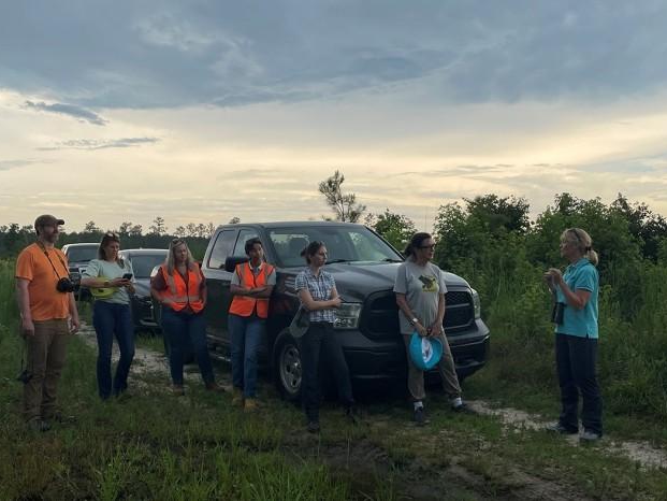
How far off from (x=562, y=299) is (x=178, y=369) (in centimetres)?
426

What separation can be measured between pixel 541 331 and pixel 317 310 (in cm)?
415

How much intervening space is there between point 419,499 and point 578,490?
3.65 feet

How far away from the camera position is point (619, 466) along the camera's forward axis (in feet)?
17.1

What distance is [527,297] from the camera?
10.0 meters

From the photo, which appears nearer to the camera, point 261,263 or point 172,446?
point 172,446

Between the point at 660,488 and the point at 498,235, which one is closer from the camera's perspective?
the point at 660,488

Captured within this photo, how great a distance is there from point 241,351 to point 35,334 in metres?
2.05

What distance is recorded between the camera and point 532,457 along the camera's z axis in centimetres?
543

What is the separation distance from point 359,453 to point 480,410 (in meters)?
1.91

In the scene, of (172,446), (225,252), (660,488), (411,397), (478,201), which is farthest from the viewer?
(478,201)

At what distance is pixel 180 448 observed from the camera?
5638 mm

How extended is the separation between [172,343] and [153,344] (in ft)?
14.6

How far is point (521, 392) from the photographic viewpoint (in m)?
7.67

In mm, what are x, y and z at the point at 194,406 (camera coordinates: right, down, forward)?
(-1428, 1611, 7240)

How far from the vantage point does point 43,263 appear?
6.36 meters

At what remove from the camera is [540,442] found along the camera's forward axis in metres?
5.83

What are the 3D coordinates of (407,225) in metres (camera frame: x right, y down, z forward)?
(1.62, -0.55, 15.35)

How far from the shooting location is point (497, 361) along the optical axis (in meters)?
8.73

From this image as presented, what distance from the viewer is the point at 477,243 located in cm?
1418

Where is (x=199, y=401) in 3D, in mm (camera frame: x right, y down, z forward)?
(-1453, 1634, 7603)

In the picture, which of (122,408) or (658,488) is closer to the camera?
(658,488)

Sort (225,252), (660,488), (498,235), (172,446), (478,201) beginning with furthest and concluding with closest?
1. (478,201)
2. (498,235)
3. (225,252)
4. (172,446)
5. (660,488)
